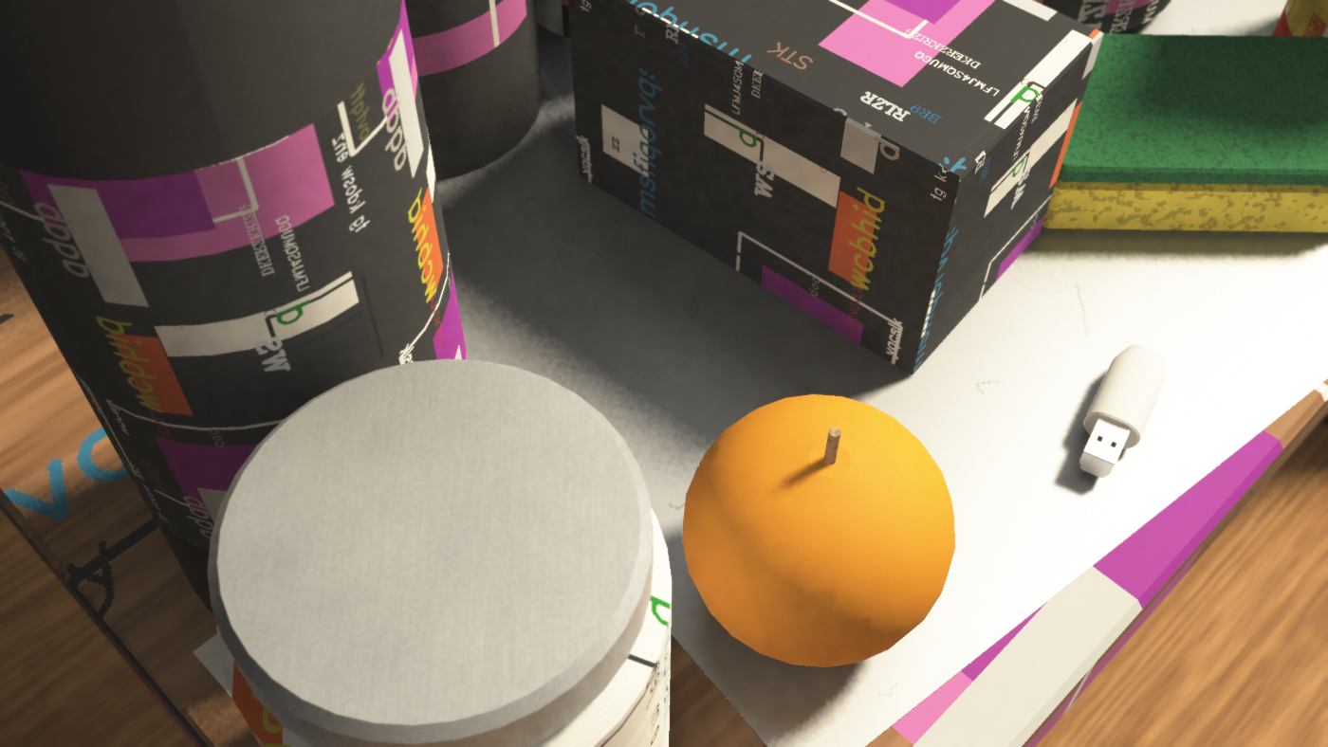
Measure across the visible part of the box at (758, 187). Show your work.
Actual size ≈ 12.8 cm
Edge pixels: (599, 187), (1053, 187)
Size in the image = 1053 - 599 = 454 px
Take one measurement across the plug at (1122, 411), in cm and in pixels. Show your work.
Actual size ≈ 1.4 cm
Edge pixels: (1094, 399), (1147, 422)
Size in the image = √((1147 - 1094)² + (422 - 399)²) = 58 px
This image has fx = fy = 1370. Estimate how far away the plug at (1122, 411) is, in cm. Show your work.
Distance = focal length × actual size / size in the image = 1370 × 1.4 / 58 = 33.1 cm
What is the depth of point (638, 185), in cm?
39.0
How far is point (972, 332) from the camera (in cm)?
37.3
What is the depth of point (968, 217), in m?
0.327
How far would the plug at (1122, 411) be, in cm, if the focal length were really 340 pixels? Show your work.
Distance = focal length × actual size / size in the image = 340 × 1.4 / 58 = 8.2 cm
